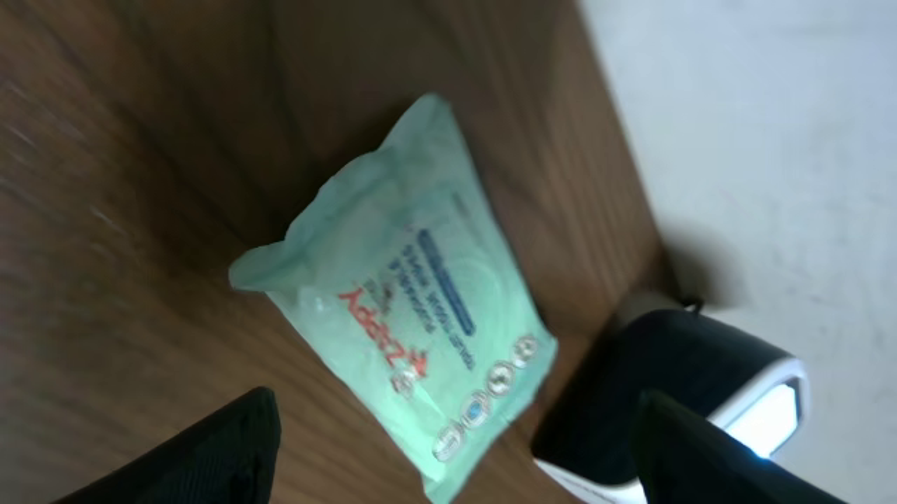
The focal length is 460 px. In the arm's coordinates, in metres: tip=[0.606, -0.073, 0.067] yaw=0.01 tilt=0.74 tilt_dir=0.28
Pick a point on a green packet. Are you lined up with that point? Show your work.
Green packet: at (387, 275)
Going straight down, the gripper lands at: (331, 332)
Error right in the picture ≈ 0.017 m
Error up in the picture ≈ 0.014 m
Picture right, in the arm's axes = (cos(yaw), sin(yaw)) = (cos(0.01), sin(0.01)) = (1.000, 0.010)
Picture up, in the arm's axes = (-sin(yaw), cos(yaw)) = (-0.010, 1.000)
Move = error right · picture right + error up · picture up = 0.017 · (1.000, 0.010) + 0.014 · (-0.010, 1.000) = (0.017, 0.014) m
Goal = tip + move = (0.606, -0.073) + (0.017, 0.014) = (0.623, -0.059) m
Length of the move = √(0.017² + 0.014²) = 0.022 m
Lined up (within 0.02 m)? 0.022 ≥ 0.02, so no
